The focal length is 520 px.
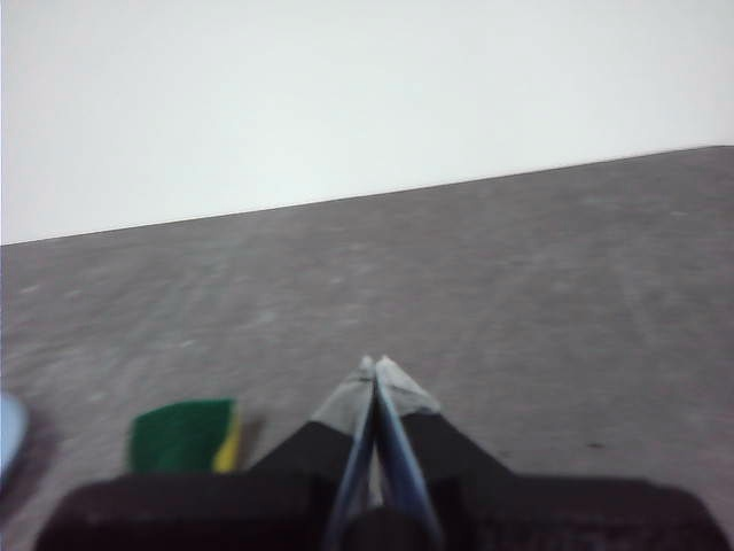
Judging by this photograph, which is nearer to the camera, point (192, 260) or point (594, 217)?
point (594, 217)

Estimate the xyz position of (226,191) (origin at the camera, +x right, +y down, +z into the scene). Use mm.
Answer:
(-230, -127, 796)

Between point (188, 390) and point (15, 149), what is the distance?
60.5 cm

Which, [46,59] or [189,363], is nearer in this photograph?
[189,363]

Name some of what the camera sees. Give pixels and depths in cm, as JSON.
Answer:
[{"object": "cloth", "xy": [186, 434], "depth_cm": 31.5}, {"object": "plate", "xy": [9, 431], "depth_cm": 37.2}]

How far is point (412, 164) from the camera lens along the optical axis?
0.768 meters

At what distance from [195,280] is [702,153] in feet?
2.284

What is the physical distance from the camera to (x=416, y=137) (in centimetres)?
75.0

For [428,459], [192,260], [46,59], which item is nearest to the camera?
[428,459]

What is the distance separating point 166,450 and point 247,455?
0.055 metres

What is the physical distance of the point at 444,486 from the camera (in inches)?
2.67

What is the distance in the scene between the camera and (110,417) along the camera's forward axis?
0.399m

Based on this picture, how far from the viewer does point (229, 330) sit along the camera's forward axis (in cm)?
49.0

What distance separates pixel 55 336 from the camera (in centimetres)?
53.1

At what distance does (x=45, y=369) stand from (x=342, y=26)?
0.536 m

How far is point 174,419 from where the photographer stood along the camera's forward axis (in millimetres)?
325

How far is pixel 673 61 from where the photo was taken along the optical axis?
27.37 inches

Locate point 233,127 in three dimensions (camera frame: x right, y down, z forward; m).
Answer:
(-0.208, -0.213, 0.754)
